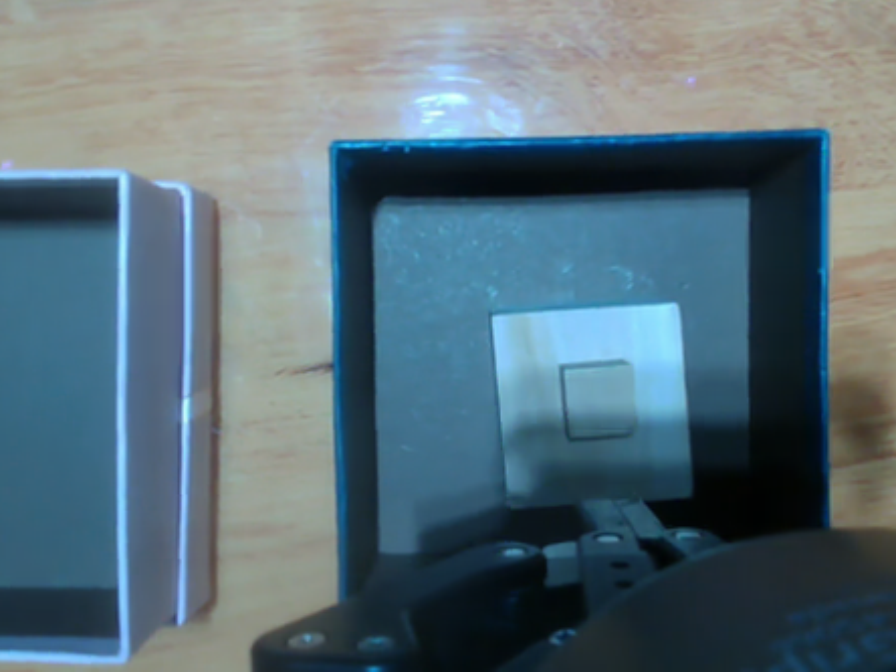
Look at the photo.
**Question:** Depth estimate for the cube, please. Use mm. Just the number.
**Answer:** 276

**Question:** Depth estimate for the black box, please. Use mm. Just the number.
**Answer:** 296

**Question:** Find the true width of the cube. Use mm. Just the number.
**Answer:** 21

